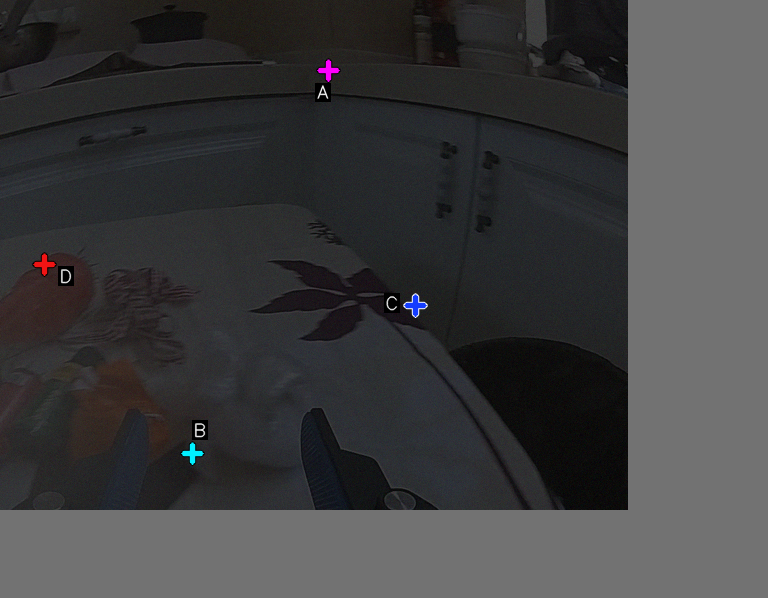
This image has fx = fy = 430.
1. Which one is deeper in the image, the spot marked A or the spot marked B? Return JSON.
{"answer": "spot marked A"}
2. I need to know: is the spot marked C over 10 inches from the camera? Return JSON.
{"answer": true}
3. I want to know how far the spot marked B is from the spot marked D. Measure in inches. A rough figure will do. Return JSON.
{"answer_in": 7}
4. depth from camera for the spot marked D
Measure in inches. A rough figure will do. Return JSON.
{"answer_in": 10}
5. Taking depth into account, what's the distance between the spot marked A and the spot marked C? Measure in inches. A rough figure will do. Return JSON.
{"answer_in": 18}
